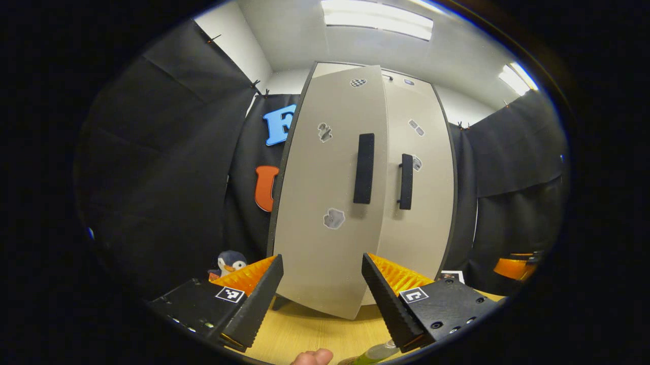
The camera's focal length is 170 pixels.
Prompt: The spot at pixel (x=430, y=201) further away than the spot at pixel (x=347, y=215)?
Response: yes

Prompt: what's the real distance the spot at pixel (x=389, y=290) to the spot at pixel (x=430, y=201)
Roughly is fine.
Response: 0.36 m

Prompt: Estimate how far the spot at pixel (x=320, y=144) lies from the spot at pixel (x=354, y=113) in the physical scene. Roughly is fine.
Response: 0.12 m

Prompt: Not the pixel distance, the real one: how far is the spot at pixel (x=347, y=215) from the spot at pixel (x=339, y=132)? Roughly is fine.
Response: 0.20 m

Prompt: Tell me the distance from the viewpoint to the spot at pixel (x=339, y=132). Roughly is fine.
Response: 0.34 m

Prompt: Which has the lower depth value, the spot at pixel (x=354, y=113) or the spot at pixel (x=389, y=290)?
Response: the spot at pixel (x=389, y=290)

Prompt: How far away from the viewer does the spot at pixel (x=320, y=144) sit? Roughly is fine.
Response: 0.36 m

